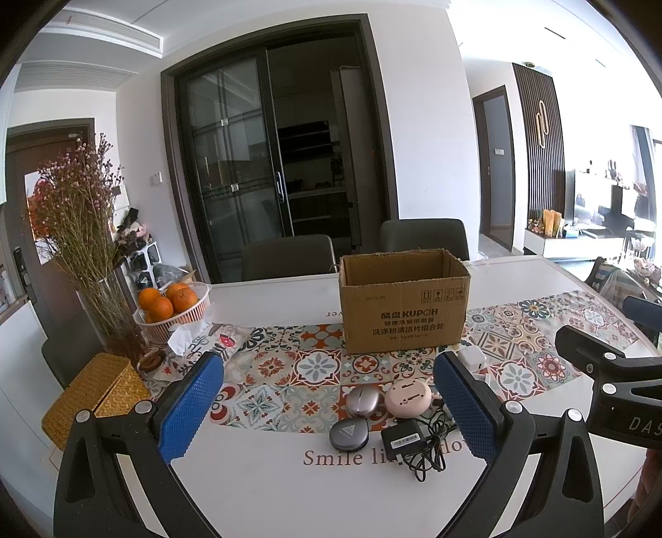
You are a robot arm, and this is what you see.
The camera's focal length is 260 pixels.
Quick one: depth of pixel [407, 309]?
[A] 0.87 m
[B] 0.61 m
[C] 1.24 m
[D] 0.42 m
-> D
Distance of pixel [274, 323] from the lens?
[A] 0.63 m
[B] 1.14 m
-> A
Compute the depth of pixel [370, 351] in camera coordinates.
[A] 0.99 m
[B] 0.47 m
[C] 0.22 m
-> B
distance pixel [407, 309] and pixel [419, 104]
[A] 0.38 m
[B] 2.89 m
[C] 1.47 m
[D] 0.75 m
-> C
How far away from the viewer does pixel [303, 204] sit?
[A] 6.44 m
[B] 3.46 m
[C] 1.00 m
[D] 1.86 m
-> B
